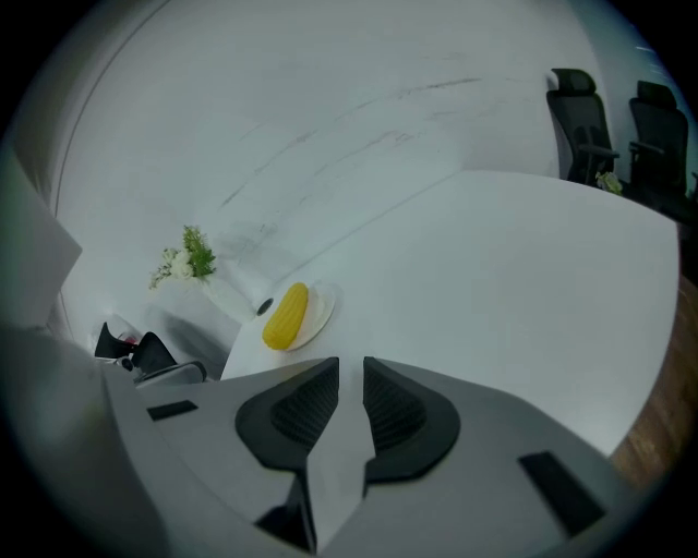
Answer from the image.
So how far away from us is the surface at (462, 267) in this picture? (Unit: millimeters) Roughly 196mm.
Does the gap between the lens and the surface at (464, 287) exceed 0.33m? No.
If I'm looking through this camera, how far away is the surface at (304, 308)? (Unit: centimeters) Roughly 30.9cm.
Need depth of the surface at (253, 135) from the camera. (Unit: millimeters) Roughly 335mm.
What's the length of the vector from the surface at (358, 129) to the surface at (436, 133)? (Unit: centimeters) Roughly 26.1cm.
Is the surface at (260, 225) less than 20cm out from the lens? No.
